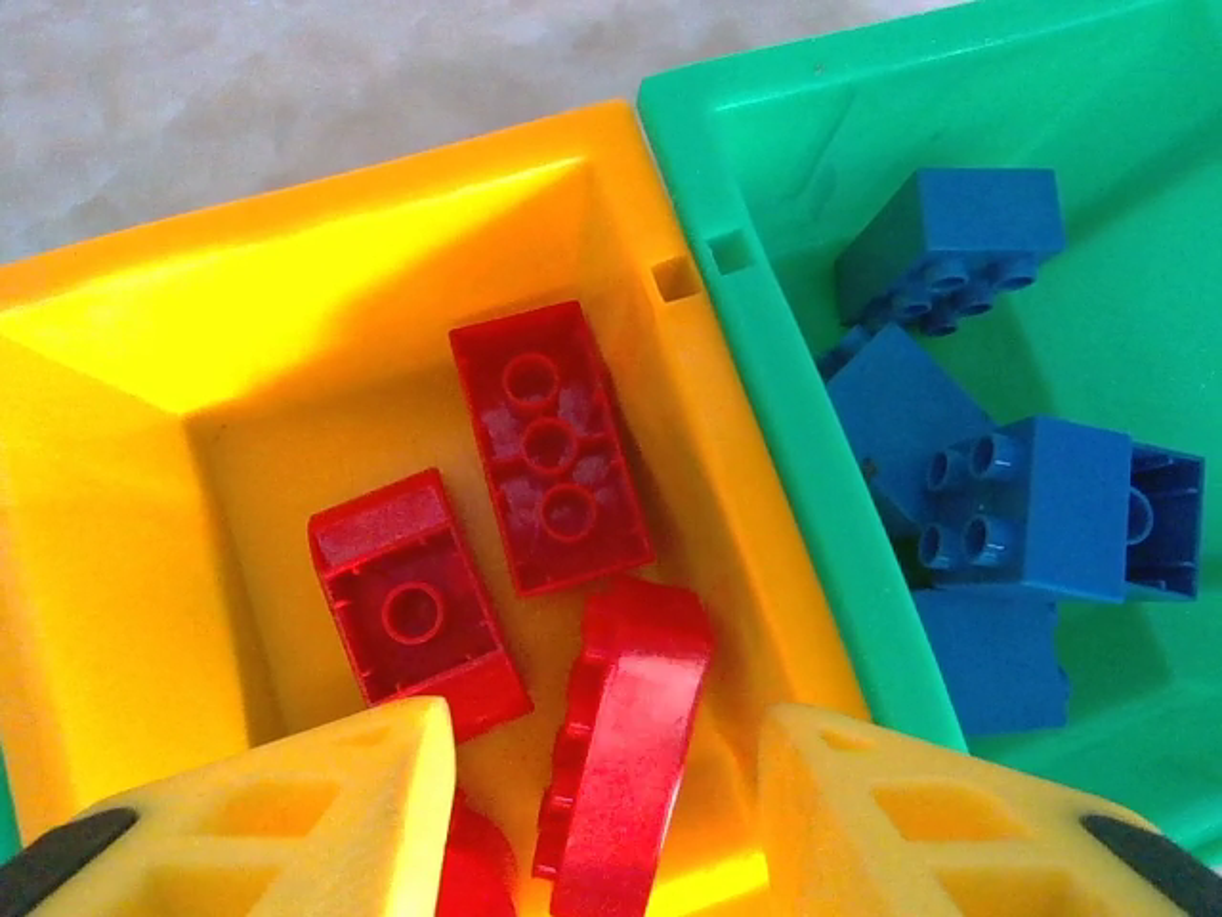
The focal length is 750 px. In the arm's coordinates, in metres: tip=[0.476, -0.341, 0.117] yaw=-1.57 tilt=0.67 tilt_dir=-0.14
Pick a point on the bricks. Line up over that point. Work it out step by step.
Bricks: at (548, 446)
Where the gripper would land: (562, 680)
Error right in the picture ≈ -0.005 m
Error up in the picture ≈ 0.054 m
Picture right, in the arm's axes = (cos(yaw), sin(yaw)) = (cos(-1.57), sin(-1.57)) = (0.001, -1.000)
Picture up, in the arm's axes = (-sin(yaw), cos(yaw)) = (1.000, 0.001)
Move = error right * picture right + error up * picture up = -0.005 * (0.001, -1.000) + 0.054 * (1.000, 0.001) = (0.054, 0.005) m
New position = tip + move = (0.476, -0.341) + (0.054, 0.005) = (0.530, -0.336) m
Length of the move = sqrt(0.054^2 + 0.005^2) = 0.054 m
Lined up already (within 0.02 m)? 0.054 >= 0.02, so no
